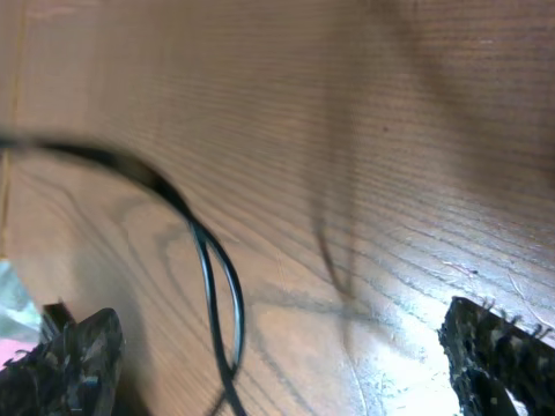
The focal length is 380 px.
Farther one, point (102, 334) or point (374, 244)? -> point (374, 244)
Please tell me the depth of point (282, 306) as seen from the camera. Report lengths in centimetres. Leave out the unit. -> 22.3
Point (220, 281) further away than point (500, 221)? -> yes
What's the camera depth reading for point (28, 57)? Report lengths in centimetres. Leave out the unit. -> 64.1
